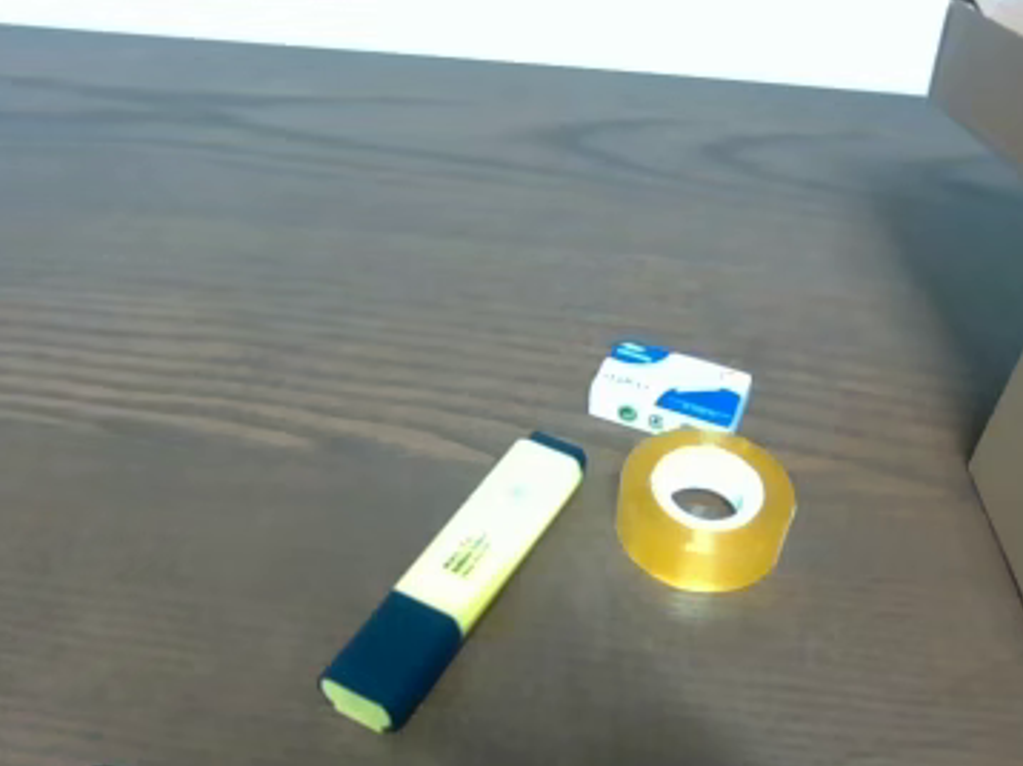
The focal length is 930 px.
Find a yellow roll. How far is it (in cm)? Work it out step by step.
Pixel: (695, 553)
Edges: (618, 500), (791, 522)
Apparent size = sqrt((791 - 618)**2 + (522 - 500)**2) = 174 px
Physical size ~ 5.4 cm
Depth = focal length * physical size / apparent size = 930 * 5.4 / 174 = 28.9 cm
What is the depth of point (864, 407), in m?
0.355
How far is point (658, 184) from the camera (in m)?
0.467
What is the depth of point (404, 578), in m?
0.265
